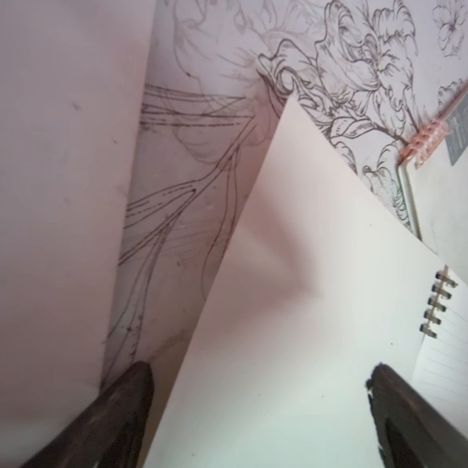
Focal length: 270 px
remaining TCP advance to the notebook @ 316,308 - 0.045 meters
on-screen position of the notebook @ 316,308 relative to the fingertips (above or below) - Above
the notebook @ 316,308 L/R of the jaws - Right
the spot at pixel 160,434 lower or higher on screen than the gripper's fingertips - Lower
